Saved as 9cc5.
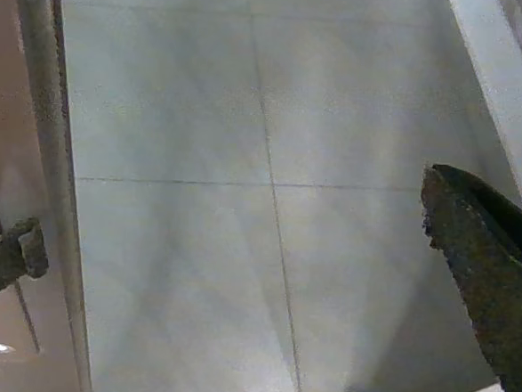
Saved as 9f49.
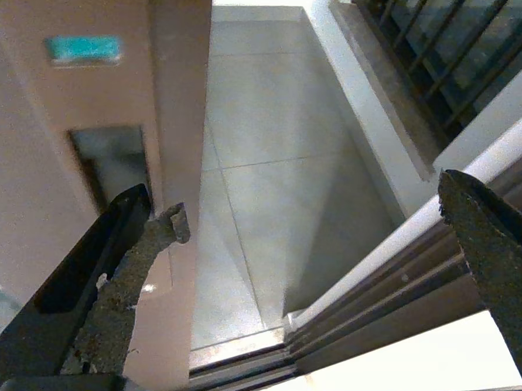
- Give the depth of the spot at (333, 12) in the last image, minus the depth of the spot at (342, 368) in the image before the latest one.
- 1.0 feet
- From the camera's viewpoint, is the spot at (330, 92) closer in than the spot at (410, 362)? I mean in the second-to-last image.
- no
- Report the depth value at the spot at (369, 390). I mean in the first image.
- 4.1 feet
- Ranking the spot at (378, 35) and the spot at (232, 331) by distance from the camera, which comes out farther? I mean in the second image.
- the spot at (378, 35)
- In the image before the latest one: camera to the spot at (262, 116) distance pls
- 5.0 feet
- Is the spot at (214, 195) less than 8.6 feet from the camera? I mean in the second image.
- yes
